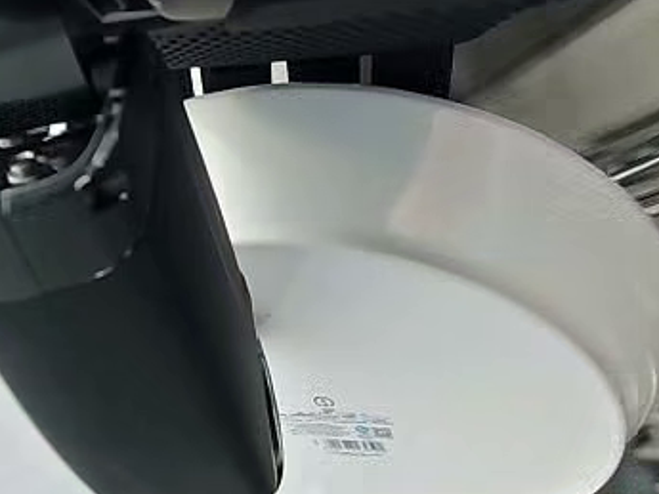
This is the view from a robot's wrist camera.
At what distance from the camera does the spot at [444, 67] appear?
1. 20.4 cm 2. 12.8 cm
2.
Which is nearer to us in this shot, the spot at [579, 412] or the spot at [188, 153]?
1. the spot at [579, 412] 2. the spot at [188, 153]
2.
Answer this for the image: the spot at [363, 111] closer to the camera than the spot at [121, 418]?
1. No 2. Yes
1.
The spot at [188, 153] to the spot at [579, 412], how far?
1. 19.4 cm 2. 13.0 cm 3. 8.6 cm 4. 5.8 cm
2.
